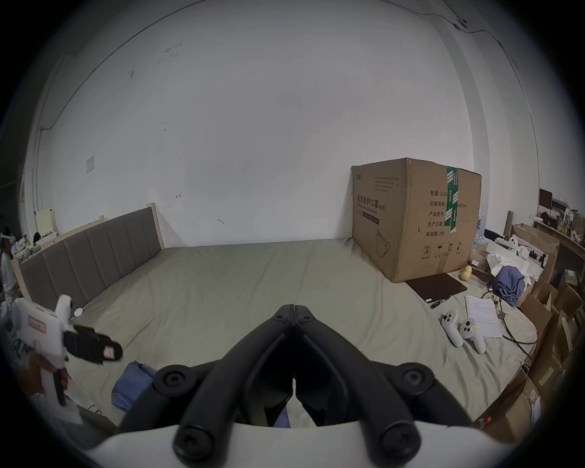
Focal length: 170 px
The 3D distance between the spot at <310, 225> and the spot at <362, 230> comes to 0.355 metres.
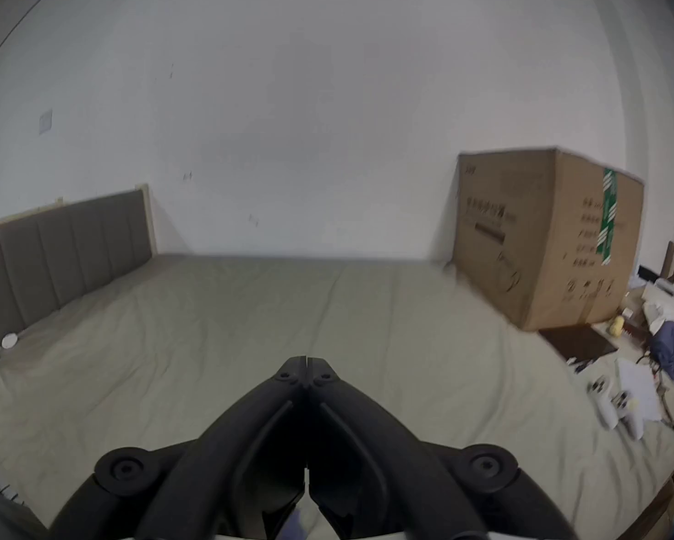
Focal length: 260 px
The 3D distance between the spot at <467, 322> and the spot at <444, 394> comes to 0.295 metres.
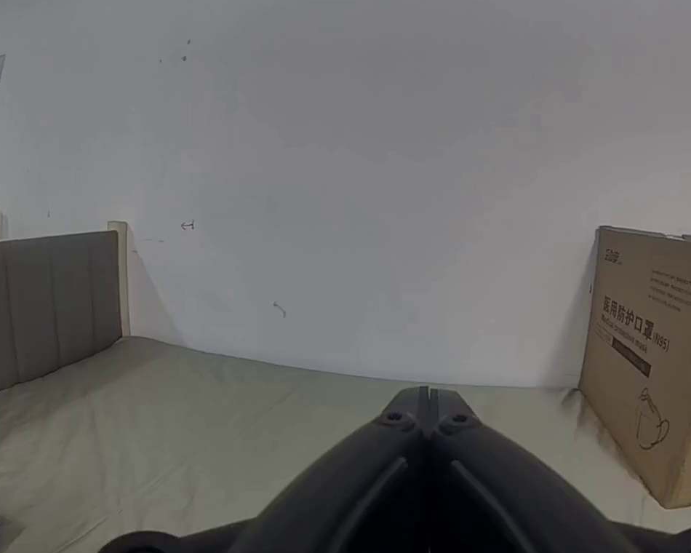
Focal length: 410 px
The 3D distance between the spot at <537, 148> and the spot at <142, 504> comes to 1.217 metres.
